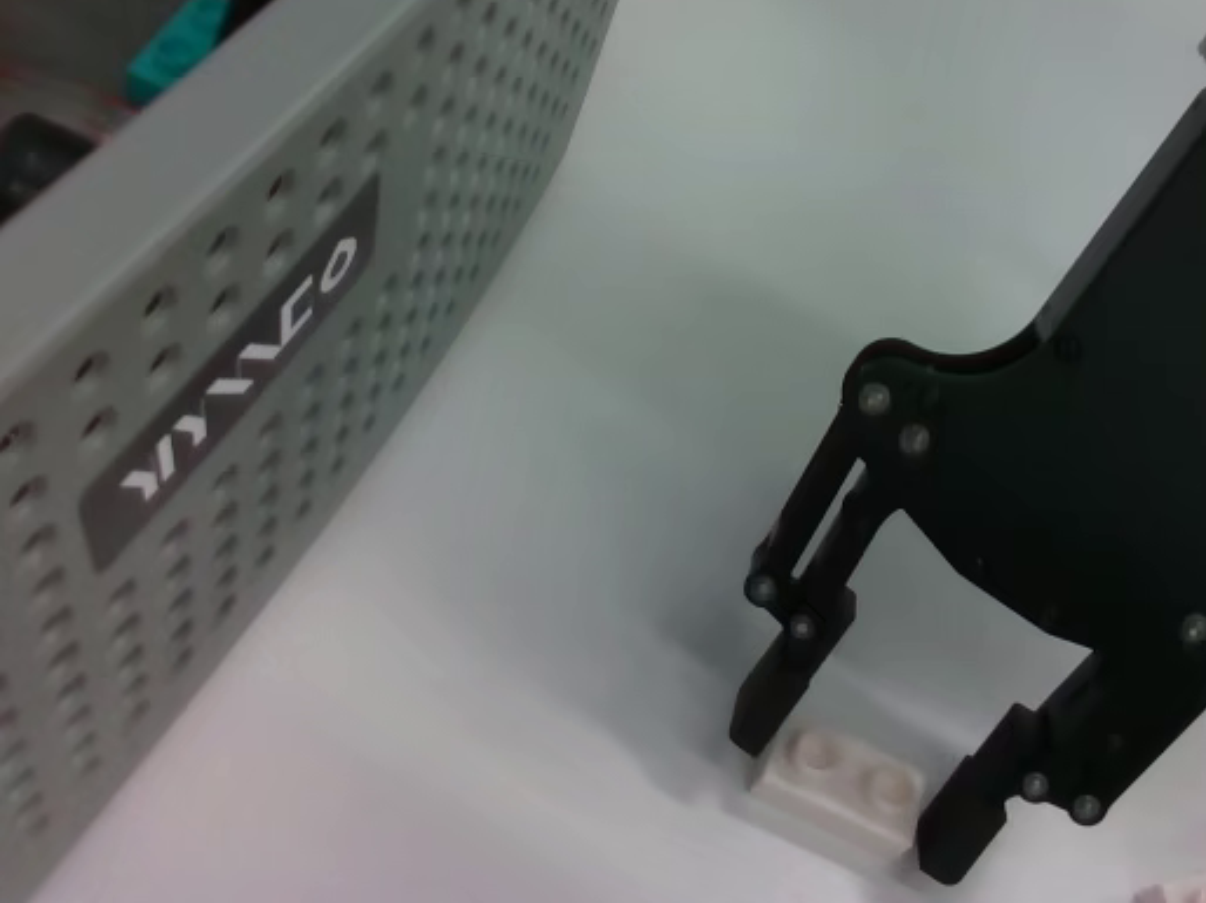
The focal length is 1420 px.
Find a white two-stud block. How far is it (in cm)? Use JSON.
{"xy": [827, 779], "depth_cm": 27.1}
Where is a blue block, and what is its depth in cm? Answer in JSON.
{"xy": [191, 34], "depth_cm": 33.0}
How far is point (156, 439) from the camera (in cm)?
16.6
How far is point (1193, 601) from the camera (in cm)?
21.4
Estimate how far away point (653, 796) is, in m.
0.269
